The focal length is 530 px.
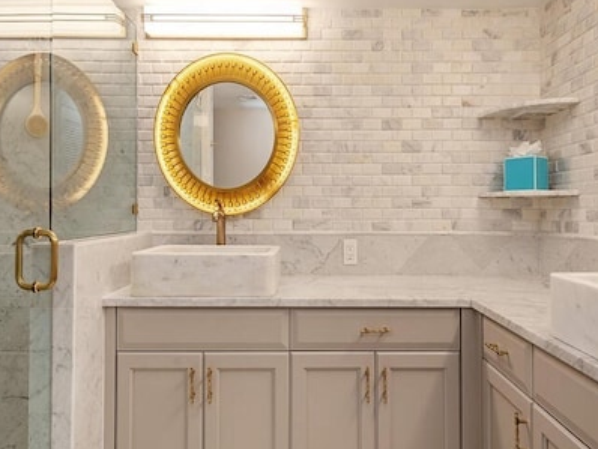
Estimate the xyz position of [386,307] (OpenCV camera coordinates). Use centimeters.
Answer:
(34, 31, 202)

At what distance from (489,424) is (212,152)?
5.72 feet

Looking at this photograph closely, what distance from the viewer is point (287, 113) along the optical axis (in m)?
2.64

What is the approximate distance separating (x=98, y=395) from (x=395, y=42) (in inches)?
83.5

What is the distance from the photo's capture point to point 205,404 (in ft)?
6.68

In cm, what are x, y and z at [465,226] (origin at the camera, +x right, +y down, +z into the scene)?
(85, 1, 268)

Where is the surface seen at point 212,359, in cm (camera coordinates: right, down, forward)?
(-33, 52, 204)

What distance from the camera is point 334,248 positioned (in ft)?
8.79

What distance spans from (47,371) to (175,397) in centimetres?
47

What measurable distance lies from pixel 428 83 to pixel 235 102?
100 centimetres

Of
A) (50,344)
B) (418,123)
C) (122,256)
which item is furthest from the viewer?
(418,123)

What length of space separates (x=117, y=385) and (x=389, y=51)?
200 cm

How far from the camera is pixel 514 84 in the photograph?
8.80 feet

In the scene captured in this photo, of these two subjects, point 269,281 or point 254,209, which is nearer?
point 269,281

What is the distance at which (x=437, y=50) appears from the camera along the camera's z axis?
105 inches

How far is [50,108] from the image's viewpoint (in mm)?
1850

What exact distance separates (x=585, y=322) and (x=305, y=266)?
1.56 m

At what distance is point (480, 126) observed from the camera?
2680mm

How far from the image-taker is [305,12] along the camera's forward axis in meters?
2.67

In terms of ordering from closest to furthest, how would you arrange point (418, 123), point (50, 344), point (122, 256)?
point (50, 344)
point (122, 256)
point (418, 123)

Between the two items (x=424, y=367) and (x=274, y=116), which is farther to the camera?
(x=274, y=116)

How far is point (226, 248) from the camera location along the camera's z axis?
2.52 metres
